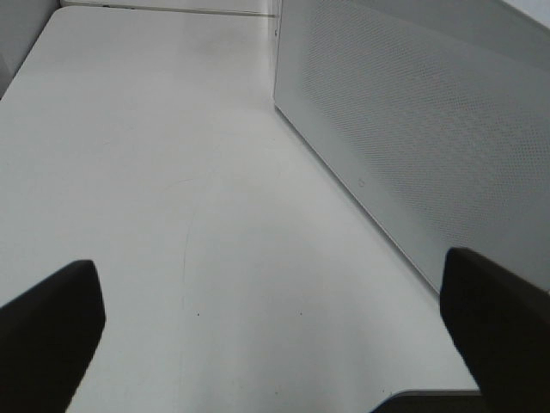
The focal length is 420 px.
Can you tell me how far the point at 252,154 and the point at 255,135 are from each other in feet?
0.104

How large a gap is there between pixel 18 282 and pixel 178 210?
0.503 feet

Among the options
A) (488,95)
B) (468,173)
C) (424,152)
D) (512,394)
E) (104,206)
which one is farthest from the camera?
(104,206)

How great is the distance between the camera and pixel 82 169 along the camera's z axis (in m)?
0.466

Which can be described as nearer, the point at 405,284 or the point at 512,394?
the point at 512,394

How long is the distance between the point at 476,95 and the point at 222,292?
0.855 feet

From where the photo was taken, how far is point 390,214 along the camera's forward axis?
1.372 ft

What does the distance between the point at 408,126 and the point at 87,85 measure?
0.416 metres

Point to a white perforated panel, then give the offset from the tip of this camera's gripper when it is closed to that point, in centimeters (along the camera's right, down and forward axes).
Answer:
[412, 129], offset (11.3, -7.9, 22.4)

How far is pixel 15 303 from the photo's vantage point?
0.093 m

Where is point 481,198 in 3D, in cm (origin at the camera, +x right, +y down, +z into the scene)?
(15.1, 0.8, 30.9)

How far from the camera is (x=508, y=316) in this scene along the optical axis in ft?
0.304

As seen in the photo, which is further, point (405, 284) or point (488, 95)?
point (405, 284)

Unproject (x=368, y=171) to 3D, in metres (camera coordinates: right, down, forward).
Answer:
(0.094, -0.016, 0.419)

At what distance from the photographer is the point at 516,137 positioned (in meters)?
0.268

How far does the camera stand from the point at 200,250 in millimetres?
412

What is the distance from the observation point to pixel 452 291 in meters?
0.116

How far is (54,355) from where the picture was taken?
97 millimetres
